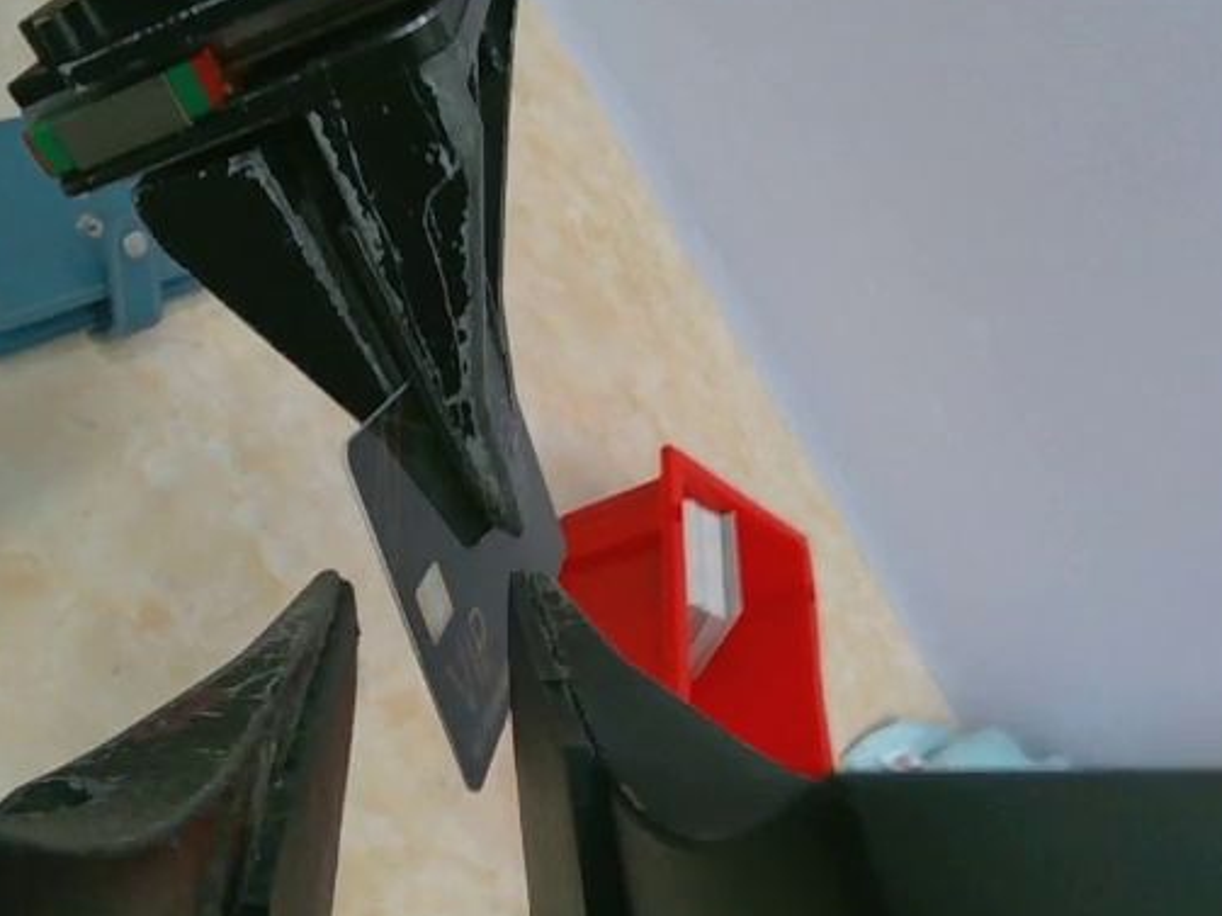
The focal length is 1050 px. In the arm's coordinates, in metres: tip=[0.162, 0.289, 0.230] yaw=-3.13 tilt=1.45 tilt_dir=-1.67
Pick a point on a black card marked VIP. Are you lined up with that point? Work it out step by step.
Black card marked VIP: pixel (450, 572)
Spot straight below the gripper: (427, 587)
Gap right in the picture: about 0.009 m
Gap up in the picture: about 0.006 m
Picture right, in the arm's axes = (cos(yaw), sin(yaw)) = (cos(-3.13), sin(-3.13)) = (-1.000, -0.012)
Picture up, in the arm's axes = (-sin(yaw), cos(yaw)) = (0.012, -1.000)
Move = gap right * picture right + gap up * picture up = 0.009 * (-1.000, -0.012) + 0.006 * (0.012, -1.000) = (-0.009, -0.006) m
New position = tip + move = (0.162, 0.289) + (-0.009, -0.006) = (0.153, 0.283) m
Length of the move = sqrt((-0.009)^2 + (-0.006)^2) = 0.011 m
Lined up (within 0.02 m)? 0.011 < 0.02, so yes
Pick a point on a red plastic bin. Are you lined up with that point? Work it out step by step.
Red plastic bin: pixel (759, 693)
Spot straight below the gripper: (427, 587)
Gap right in the picture: about 0.365 m
Gap up in the picture: about 0.098 m, after correcting for the viewing angle (in raw pixels, the point is below the landing spot)
Picture right, in the arm's axes = (cos(yaw), sin(yaw)) = (cos(-3.13), sin(-3.13)) = (-1.000, -0.012)
Picture up, in the arm's axes = (-sin(yaw), cos(yaw)) = (0.012, -1.000)
Move = gap right * picture right + gap up * picture up = 0.365 * (-1.000, -0.012) + 0.098 * (0.012, -1.000) = (-0.364, -0.102) m
New position = tip + move = (0.162, 0.289) + (-0.364, -0.102) = (-0.202, 0.187) m
Length of the move = sqrt((-0.364)^2 + (-0.102)^2) = 0.378 m
Lined up (within 0.02 m)? 0.378 >= 0.02, so no
